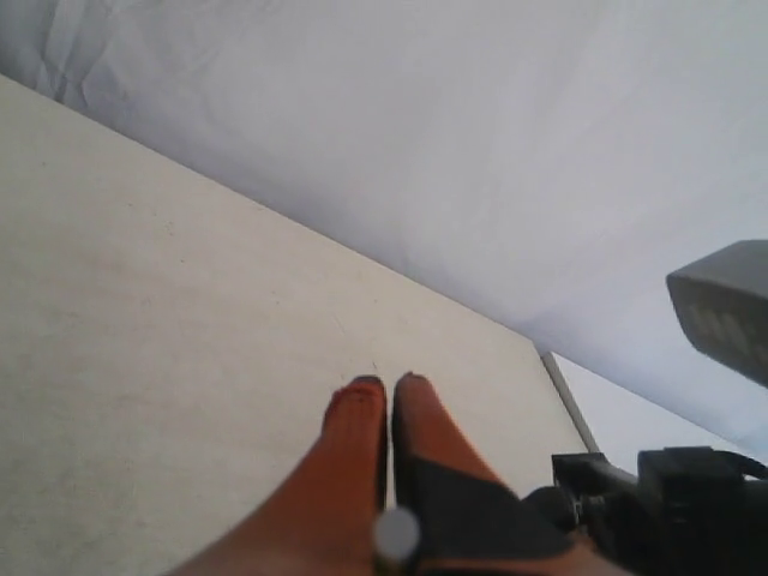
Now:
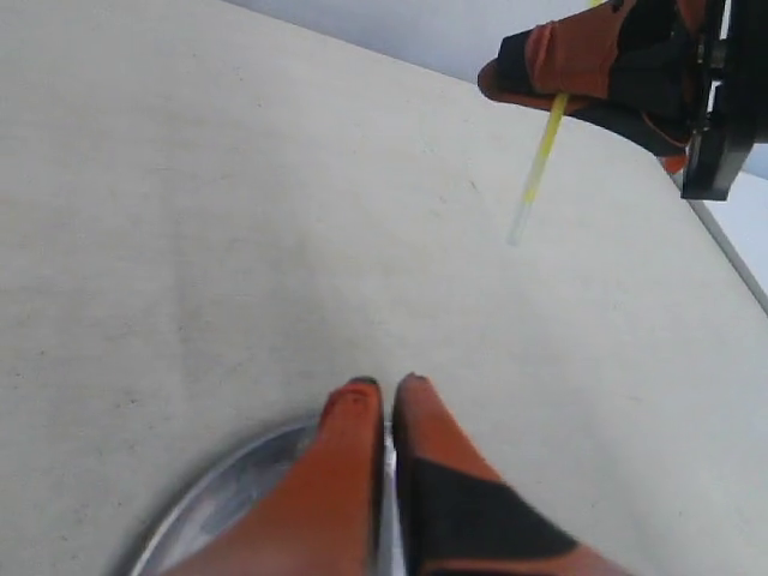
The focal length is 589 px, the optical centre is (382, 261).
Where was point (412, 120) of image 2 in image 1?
[327, 294]
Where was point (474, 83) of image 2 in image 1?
[387, 266]
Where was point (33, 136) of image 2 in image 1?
out of view
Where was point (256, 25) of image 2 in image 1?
[197, 186]
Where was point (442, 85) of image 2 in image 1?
[359, 265]
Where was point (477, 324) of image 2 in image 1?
hidden
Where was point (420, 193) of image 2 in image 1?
[324, 367]
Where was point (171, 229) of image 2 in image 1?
[65, 378]
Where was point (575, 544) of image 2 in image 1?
on the gripper
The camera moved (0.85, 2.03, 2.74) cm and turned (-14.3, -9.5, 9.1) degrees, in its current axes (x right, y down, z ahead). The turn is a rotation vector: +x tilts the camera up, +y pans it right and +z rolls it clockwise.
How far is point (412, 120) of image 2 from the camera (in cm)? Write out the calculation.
Same point in image 1: (327, 294)
Lens distortion: small
Corrected for the turn = (327, 294) rotated by (14.3, 9.5, -9.1) degrees = (419, 146)
Shift in y = 146 - 120 = 26 px
Pixels from centre = 146 - 261 = -115 px
Depth = (focal length * move down - pixels from centre * move ahead) / shift = (589 * 2.03 - (-115) * 2.74) / 26 = (1195.67 - (-315.1)) / 26 = 1510.77 / 26 = 58.1 cm
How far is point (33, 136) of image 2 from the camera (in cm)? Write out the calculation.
Same point in image 1: out of view, so can't triangulate
Depth by eye: about 35.2 cm
